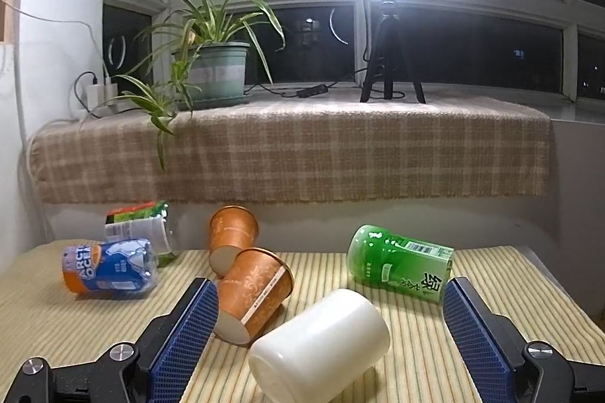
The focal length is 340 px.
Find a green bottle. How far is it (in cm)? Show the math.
Position in the image: (388, 260)
Opposite edges: (392, 288), (406, 237)
Size in pixels = √((406 − 392)² + (288 − 237)²) = 53 px
Actual size ≈ 6.0 cm
Depth = focal length × actual size / size in pixels = 340 × 6.0 / 53 = 38.5 cm
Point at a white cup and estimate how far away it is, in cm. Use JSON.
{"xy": [301, 365], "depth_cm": 20.8}
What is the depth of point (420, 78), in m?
1.192
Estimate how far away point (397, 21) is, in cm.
51.7
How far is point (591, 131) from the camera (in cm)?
45.6
